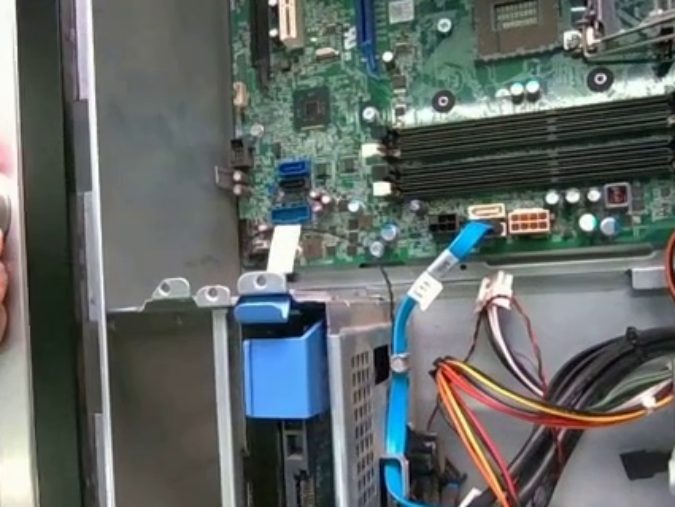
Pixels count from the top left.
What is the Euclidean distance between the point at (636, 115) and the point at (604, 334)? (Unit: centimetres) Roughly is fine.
11 cm.
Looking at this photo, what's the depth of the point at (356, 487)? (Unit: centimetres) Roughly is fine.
21 cm.
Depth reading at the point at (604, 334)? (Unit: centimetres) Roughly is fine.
31 cm.
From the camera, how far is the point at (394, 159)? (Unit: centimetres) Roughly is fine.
33 cm.
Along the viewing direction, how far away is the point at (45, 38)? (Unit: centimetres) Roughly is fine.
22 cm.
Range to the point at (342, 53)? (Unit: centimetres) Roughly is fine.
35 cm.
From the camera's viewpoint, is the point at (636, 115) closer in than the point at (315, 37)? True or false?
True.
